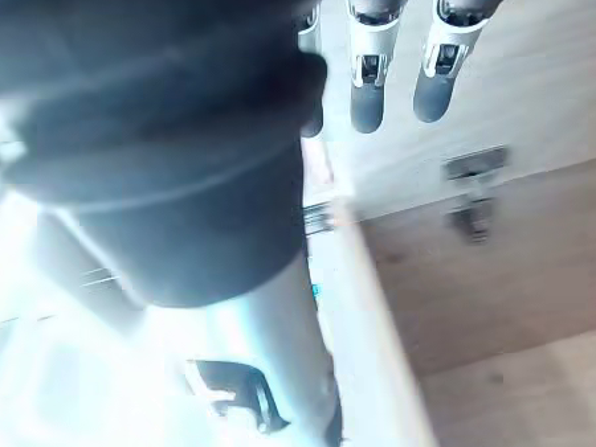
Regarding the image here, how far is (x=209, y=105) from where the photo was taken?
5.0cm

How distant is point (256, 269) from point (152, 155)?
2.6 centimetres

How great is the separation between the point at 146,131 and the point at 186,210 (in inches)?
0.51

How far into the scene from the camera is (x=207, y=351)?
0.08 meters

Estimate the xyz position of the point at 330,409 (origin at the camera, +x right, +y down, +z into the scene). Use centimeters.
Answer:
(0.7, 4.1, 8.8)

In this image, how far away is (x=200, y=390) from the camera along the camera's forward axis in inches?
3.32

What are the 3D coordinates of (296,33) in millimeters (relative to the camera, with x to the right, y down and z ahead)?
(0, -26, 56)

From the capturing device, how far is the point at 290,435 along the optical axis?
3.34 inches

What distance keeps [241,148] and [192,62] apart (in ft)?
0.04

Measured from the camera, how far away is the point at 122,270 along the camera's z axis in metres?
0.07

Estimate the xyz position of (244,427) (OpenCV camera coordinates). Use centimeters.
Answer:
(-1.1, 4.3, 8.5)

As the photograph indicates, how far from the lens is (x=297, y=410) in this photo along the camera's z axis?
83 millimetres

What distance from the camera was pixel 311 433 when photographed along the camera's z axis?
0.282 feet

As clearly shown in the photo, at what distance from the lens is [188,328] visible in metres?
0.07

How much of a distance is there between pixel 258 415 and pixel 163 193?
5.3 centimetres

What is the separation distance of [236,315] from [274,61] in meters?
0.04

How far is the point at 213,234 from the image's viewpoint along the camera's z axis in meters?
0.06
